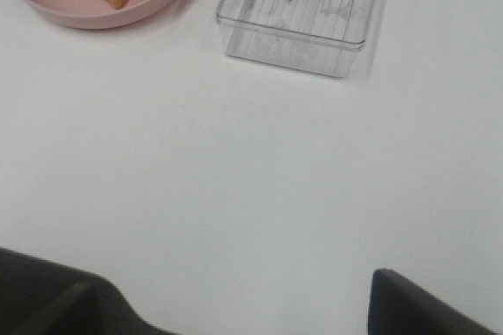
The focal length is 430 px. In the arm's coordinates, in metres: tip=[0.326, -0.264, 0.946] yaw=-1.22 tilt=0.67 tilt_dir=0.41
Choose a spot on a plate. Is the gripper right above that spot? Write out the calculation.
Plate: at (74, 13)
Where the gripper would land: (234, 322)
Error right in the picture ≈ -0.161 m
Error up in the picture ≈ 0.305 m
Picture right, in the arm's axes = (cos(yaw), sin(yaw)) = (cos(-1.22), sin(-1.22)) = (0.344, -0.939)
Picture up, in the arm's axes = (-sin(yaw), cos(yaw)) = (0.939, 0.344)
Move = error right · picture right + error up · picture up = -0.161 · (0.344, -0.939) + 0.305 · (0.939, 0.344) = (0.231, 0.256) m
Target = tip + move = (0.326, -0.264) + (0.231, 0.256) = (0.557, -0.008) m
Distance to move = √(0.231² + 0.256²) = 0.345 m
Lined up (within 0.02 m)? 0.345 ≥ 0.02, so no
